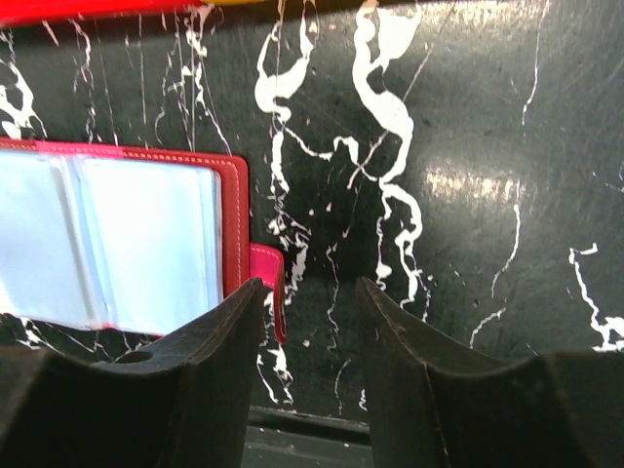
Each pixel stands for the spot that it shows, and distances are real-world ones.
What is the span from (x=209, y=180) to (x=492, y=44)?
0.121m

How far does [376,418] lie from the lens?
0.108m

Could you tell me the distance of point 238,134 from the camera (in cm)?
16.4

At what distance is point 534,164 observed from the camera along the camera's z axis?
0.150 meters

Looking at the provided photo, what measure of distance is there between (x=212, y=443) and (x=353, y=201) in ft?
0.371

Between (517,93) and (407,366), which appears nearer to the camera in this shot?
(407,366)

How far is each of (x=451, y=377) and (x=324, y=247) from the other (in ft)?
0.423

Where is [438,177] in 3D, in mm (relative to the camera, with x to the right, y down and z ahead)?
(52, -25, 158)

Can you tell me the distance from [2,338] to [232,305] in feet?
0.726

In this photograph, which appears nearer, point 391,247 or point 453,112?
point 453,112

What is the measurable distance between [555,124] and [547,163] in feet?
0.049

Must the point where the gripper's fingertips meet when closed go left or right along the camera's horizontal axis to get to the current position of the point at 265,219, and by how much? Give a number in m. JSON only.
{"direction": "left", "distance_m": 0.020}

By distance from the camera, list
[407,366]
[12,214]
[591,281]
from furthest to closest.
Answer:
[12,214], [591,281], [407,366]

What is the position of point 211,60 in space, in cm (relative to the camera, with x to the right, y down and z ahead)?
(-4.1, -7.1, 15.3)

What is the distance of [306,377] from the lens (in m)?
0.214

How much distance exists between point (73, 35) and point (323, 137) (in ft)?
0.370

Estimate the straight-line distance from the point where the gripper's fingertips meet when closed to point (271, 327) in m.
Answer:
0.063

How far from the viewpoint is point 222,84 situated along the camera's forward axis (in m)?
0.156

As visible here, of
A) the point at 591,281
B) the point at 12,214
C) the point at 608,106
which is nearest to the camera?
the point at 608,106

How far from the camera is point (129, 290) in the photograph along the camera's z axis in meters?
0.197

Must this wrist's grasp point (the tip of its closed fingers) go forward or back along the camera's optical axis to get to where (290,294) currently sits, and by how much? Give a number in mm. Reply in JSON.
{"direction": "forward", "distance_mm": 44}

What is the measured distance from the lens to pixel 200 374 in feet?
0.232

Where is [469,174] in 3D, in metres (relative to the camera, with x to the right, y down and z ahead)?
(0.064, -0.026, 0.155)

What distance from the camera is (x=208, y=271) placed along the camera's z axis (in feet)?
0.597

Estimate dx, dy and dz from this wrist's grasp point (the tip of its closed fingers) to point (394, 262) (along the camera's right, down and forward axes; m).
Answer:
(0.039, -0.008, 0.027)

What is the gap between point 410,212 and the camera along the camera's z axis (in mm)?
165
